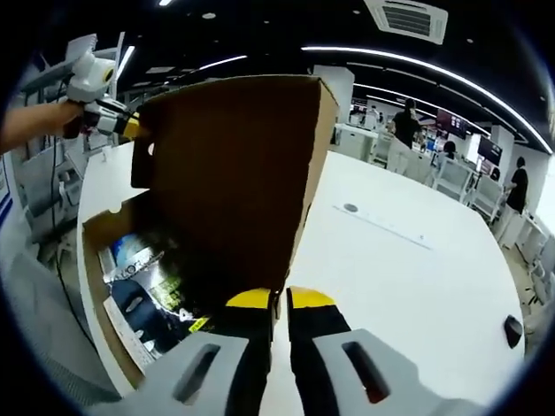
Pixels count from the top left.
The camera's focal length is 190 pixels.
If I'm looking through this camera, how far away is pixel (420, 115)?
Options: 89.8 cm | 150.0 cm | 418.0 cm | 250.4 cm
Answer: 418.0 cm
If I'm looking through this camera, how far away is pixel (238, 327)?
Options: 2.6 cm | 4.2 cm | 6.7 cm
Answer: 6.7 cm
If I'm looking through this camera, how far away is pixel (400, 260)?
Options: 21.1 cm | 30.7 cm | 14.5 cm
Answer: 30.7 cm
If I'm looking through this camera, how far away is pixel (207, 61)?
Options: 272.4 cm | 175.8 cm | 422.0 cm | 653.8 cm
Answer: 422.0 cm
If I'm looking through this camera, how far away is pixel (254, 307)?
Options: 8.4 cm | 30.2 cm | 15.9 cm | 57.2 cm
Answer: 8.4 cm
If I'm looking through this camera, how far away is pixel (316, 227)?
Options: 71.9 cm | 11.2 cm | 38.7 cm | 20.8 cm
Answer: 38.7 cm
